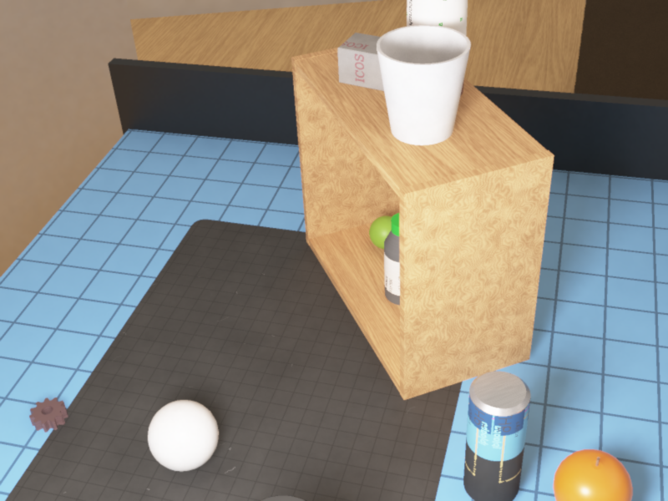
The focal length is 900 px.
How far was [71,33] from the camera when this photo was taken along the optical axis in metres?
1.991

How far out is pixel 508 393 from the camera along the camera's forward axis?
2.552 ft

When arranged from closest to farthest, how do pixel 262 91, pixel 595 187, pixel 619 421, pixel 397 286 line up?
pixel 619 421, pixel 397 286, pixel 595 187, pixel 262 91

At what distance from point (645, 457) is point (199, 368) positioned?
1.577ft

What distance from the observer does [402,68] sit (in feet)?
2.647

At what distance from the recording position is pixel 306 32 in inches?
138.42

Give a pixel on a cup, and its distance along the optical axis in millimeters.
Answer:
(422, 85), 813 millimeters

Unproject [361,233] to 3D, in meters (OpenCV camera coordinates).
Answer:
(0.036, -0.023, 1.182)

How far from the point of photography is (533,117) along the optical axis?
1259mm

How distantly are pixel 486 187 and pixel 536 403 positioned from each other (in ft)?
0.852

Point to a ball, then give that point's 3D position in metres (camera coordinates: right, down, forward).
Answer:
(183, 435), at (-0.144, 0.176, 0.853)

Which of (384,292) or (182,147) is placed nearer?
(384,292)

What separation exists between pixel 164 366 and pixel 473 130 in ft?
1.422

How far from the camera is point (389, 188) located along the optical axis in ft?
3.865

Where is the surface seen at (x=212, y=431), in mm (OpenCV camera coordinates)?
(-118, 176, 873)

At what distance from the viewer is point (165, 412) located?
2.853ft

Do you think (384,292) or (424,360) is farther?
(384,292)

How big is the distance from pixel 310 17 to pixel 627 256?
2706mm

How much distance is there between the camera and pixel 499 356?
3.197 feet
